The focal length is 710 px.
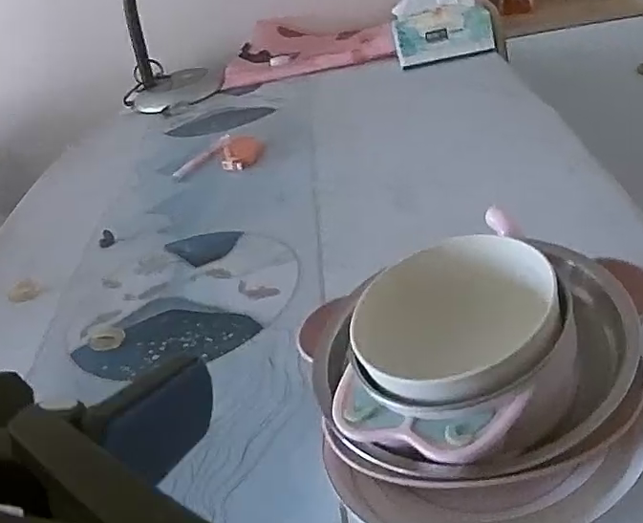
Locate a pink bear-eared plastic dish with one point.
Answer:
(626, 277)

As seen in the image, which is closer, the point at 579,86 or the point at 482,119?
the point at 482,119

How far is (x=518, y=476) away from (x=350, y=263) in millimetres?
352

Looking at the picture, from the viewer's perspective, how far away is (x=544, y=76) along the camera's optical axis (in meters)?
1.165

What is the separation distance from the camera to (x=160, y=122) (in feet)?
3.952

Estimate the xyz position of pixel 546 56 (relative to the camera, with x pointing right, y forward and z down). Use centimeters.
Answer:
(38.2, 114.7, -35.2)

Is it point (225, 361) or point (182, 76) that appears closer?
point (225, 361)

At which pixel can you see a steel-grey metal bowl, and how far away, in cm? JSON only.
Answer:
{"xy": [602, 339], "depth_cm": 37.2}

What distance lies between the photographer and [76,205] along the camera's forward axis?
96.3cm

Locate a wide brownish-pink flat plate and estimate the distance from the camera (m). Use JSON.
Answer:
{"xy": [487, 516], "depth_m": 0.352}

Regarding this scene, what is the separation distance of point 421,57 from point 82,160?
59.1cm

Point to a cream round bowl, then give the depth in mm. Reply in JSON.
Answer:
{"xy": [459, 306], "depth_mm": 374}

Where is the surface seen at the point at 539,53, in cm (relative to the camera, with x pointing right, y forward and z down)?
(36.8, 114.2, -35.7)

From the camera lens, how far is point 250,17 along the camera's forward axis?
4.702ft

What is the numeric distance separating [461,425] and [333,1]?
4.124 feet

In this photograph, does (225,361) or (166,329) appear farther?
(166,329)

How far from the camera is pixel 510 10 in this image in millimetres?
1206

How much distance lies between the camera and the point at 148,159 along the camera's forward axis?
1064 mm

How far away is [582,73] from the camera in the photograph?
1.164 m

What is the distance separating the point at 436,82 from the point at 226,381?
26.15 inches

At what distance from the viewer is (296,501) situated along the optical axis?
1.423ft
